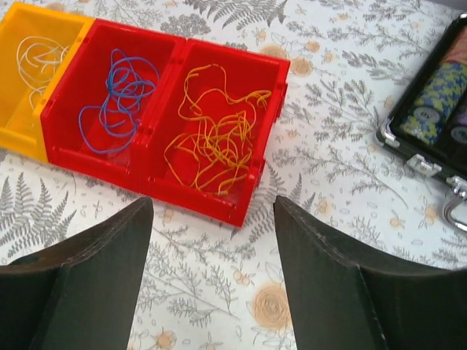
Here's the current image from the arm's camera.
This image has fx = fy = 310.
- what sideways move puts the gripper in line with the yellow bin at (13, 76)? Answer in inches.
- 11 inches to the left.
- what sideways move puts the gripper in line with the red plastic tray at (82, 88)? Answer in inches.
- 6 inches to the left.
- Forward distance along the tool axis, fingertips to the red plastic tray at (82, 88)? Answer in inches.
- 9 inches.
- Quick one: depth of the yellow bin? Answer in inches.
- 16 inches.
